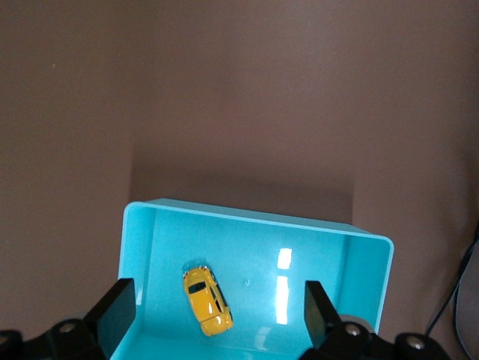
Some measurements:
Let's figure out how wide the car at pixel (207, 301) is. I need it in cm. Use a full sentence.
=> To grasp the car at pixel (207, 301), the gripper must open about 4.6 cm.
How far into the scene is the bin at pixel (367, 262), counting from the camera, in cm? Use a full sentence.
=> Measured from the camera, the bin at pixel (367, 262) is 39.4 cm away.
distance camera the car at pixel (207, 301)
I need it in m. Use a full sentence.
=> The range from the camera to the car at pixel (207, 301) is 0.413 m.
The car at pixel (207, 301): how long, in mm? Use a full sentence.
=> At its longest, the car at pixel (207, 301) measures roughly 103 mm.
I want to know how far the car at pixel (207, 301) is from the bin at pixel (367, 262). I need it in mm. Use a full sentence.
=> Between the car at pixel (207, 301) and the bin at pixel (367, 262), the distance is 229 mm.
